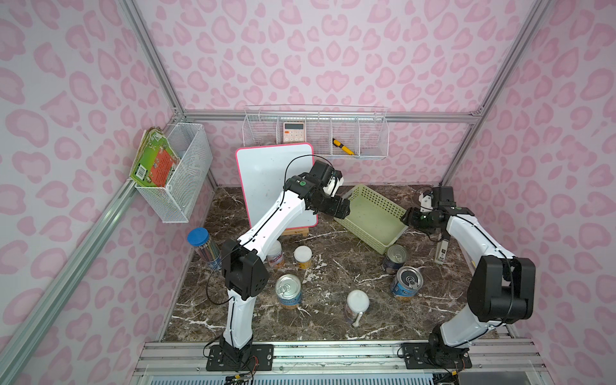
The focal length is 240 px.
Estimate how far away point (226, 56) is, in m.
0.823
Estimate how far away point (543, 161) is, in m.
0.741
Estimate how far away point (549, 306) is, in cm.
72.7
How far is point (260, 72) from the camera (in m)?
0.866
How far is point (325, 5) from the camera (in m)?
0.729
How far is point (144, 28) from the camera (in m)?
0.743
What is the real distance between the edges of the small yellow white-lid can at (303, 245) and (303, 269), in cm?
9.1
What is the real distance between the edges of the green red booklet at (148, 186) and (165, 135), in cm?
17.4
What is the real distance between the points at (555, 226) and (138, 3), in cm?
139.7
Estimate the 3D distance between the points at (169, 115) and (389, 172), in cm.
99.8
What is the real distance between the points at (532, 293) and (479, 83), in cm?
78.0
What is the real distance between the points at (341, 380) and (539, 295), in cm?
66.8
